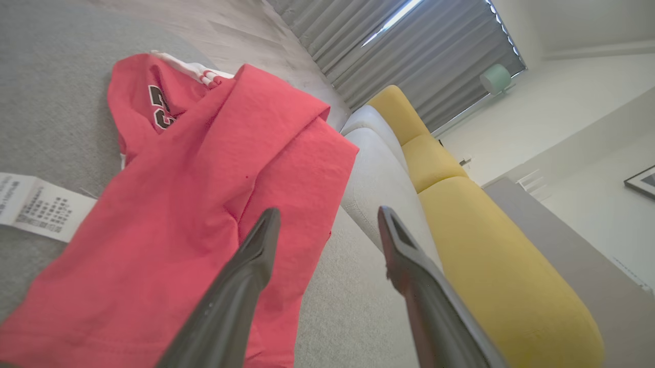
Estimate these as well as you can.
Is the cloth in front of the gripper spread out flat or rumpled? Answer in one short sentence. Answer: The cloth is rumpled and partly folded over itself.
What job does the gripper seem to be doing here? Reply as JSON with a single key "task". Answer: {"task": "handling or folding a garment on a sofa"}
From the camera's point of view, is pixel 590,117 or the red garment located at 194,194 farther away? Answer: Pixel 590,117 sits farther back.
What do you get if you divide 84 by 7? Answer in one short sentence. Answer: Dividing 84 by 7 gives 12.
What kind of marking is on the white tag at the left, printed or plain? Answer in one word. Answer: Printed
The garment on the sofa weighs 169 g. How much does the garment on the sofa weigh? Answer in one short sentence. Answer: The garment weighs 169 g.
